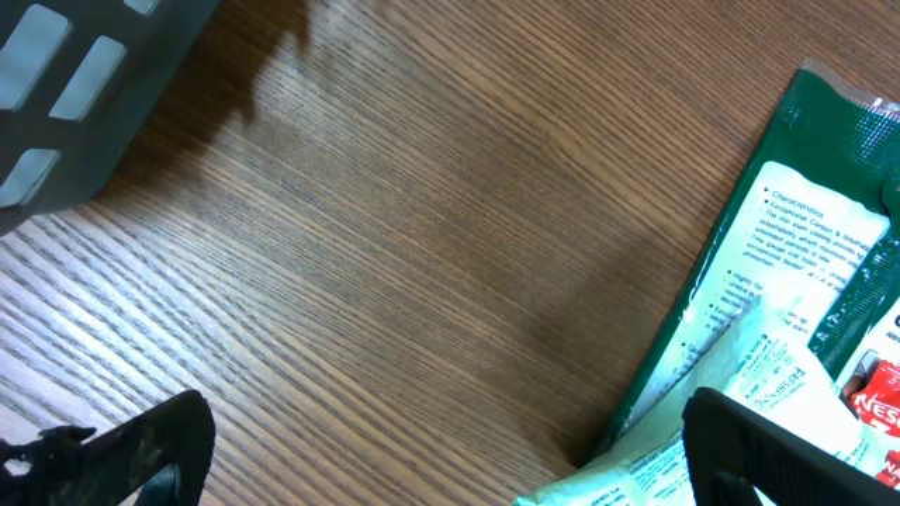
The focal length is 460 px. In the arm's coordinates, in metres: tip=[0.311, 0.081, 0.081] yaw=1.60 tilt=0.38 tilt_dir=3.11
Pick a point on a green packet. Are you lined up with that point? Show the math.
Green packet: pixel (802, 225)
Spot straight below the gripper: (443, 318)
Offset right in the picture ≈ 0.138 m
Offset up in the picture ≈ 0.040 m
Picture right, in the arm's axes = (cos(yaw), sin(yaw)) = (cos(1.60), sin(1.60)) = (-0.029, 1.000)
Picture up, in the arm's axes = (-sin(yaw), cos(yaw)) = (-1.000, -0.029)
Move = offset right * picture right + offset up * picture up = 0.138 * (-0.029, 1.000) + 0.040 * (-1.000, -0.029) = (-0.044, 0.137) m
Goal = tip + move = (0.311, 0.081) + (-0.044, 0.137) = (0.267, 0.218) m
Distance to move = sqrt((-0.044)^2 + 0.137^2) = 0.144 m
Lined up (within 0.02 m)? 0.144 >= 0.02, so no
